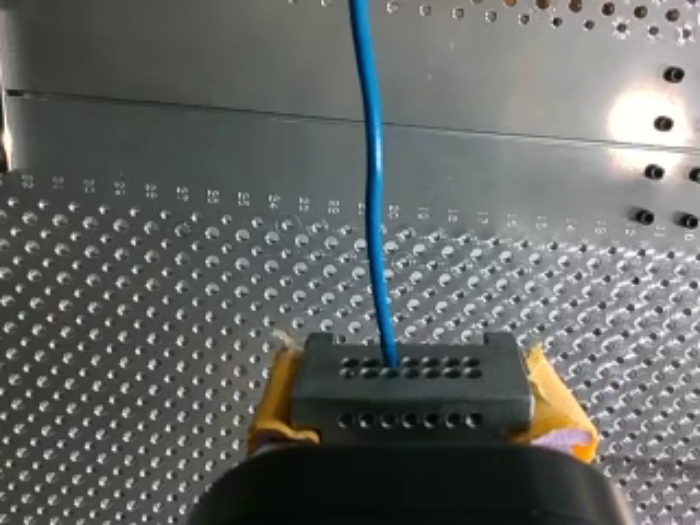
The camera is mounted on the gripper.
Q: Depth reading at the point at (154, 232)?
[A] 73 centimeters [B] 45 centimeters [C] 28 centimeters
A: B
Q: Find the distance between the point at (674, 370) and the camera.
[A] 345 centimeters [B] 176 centimeters [C] 90 centimeters [D] 46 centimeters
A: D
Q: Any idea how far the point at (31, 84) is from the point at (523, 169)?
[A] 61 centimeters [B] 119 centimeters [C] 32 centimeters
A: C
Q: What is the depth value of the point at (523, 169)?
[A] 43 centimeters [B] 268 centimeters [C] 145 centimeters [D] 79 centimeters
A: A
Q: distance camera the point at (31, 84)
[A] 43 centimeters [B] 30 centimeters
A: A
Q: What's the depth to the point at (593, 287)?
[A] 180 centimeters [B] 89 centimeters [C] 44 centimeters [D] 22 centimeters
A: C
Q: Camera-to-point at (648, 27) range?
[A] 40 centimeters [B] 78 centimeters
A: A
